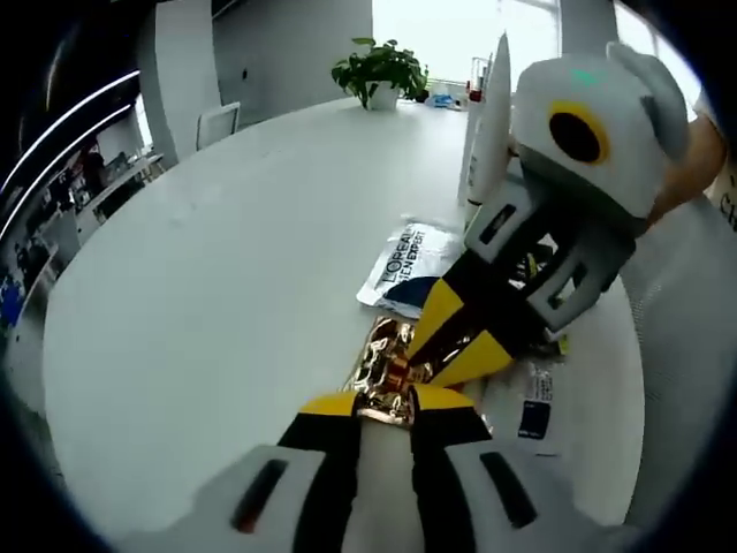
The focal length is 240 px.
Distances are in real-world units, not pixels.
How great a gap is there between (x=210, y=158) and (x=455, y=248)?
71.7cm

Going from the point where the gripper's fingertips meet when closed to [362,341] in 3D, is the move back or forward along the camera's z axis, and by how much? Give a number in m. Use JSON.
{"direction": "forward", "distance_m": 0.022}

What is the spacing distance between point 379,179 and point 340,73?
776 millimetres

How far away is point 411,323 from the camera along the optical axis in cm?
15.4

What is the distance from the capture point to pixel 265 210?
264mm

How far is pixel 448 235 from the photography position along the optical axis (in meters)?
0.209

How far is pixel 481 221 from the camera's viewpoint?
0.121 m

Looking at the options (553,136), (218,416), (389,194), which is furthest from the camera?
(389,194)

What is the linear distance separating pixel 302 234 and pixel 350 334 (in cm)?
12.0

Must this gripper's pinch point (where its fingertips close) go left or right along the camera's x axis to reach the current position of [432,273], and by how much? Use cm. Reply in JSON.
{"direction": "right", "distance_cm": 4.6}

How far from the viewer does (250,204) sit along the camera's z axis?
0.921 feet

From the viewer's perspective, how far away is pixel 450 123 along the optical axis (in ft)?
1.998

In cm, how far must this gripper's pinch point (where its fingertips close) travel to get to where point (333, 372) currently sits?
2.3

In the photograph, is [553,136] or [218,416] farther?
[218,416]

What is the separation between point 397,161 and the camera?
1.148 feet

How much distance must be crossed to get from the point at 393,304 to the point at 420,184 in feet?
0.631

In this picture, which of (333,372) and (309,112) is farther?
(309,112)

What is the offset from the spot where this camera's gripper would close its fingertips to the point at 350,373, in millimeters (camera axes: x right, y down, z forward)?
(-11, 6, 7)

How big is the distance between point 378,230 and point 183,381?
0.208 metres

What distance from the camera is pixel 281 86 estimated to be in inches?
80.71

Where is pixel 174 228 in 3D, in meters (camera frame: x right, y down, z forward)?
(-0.295, -0.069, 0.264)

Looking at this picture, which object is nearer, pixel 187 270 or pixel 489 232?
pixel 489 232

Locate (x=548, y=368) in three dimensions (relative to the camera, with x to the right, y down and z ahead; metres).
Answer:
(0.115, 0.061, 0.121)

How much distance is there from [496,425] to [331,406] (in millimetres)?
91

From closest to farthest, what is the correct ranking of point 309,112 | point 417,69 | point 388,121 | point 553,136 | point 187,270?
point 553,136 < point 187,270 < point 388,121 < point 417,69 < point 309,112

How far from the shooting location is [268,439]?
4.02 inches

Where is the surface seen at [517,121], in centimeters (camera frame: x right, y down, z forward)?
(6.5, -6.9, 7.9)
